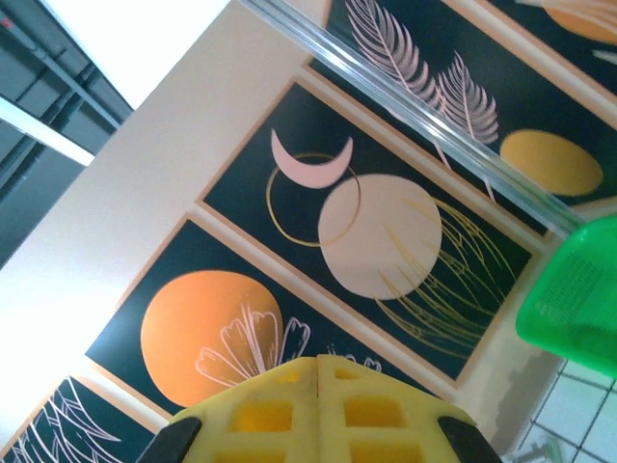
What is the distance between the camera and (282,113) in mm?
767

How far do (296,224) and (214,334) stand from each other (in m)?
0.259

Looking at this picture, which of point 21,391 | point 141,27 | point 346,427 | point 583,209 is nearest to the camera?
point 346,427

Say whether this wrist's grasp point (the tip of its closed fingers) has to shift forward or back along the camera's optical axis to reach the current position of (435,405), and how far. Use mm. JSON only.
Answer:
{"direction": "back", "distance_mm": 27}

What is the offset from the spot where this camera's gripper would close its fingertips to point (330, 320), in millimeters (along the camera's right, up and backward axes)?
(40, -130, -643)

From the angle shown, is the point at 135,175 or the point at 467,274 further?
the point at 467,274

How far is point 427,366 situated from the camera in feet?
2.444

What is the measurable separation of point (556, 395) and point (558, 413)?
0.034 meters

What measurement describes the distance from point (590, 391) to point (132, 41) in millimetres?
2071

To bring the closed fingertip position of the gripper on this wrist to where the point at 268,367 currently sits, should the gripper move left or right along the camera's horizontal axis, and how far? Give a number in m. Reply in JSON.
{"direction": "left", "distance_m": 0.077}

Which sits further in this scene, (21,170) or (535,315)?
(21,170)

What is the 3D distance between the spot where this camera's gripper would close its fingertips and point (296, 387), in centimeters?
2.0

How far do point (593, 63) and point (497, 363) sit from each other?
0.551m

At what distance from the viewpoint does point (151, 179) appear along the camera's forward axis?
2.371 ft

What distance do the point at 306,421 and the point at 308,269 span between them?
0.681 meters

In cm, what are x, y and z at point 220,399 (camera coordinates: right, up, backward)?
(-1.6, -3.1, -7.0)

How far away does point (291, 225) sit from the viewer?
2.454 feet

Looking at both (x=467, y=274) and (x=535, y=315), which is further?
(x=467, y=274)

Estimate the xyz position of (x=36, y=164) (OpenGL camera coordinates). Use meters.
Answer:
(-1.712, 0.447, -2.372)

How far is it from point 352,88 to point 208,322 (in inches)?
21.60

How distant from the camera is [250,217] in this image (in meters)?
0.740

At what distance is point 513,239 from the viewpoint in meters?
0.788

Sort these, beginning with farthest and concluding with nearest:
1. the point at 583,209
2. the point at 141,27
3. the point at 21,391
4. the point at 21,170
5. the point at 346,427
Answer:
the point at 21,170, the point at 141,27, the point at 583,209, the point at 21,391, the point at 346,427

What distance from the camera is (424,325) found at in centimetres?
75.4

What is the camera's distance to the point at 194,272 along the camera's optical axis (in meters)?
0.718

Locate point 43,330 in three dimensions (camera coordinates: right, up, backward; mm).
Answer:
(-474, -170, -676)

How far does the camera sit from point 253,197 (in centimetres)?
74.5
